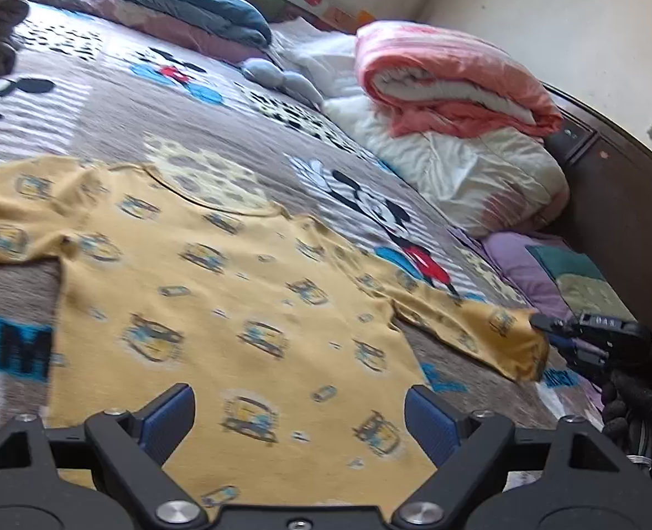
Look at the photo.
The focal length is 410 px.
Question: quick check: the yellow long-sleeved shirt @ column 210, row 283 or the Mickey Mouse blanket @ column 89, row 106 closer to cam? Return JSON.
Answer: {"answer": "yellow long-sleeved shirt"}

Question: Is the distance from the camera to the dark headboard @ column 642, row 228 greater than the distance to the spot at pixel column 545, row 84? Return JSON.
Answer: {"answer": false}

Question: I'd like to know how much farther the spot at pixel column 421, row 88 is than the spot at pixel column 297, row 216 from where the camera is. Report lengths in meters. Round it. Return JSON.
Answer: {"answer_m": 0.55}

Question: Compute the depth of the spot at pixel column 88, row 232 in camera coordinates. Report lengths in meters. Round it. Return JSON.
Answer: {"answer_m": 0.24}

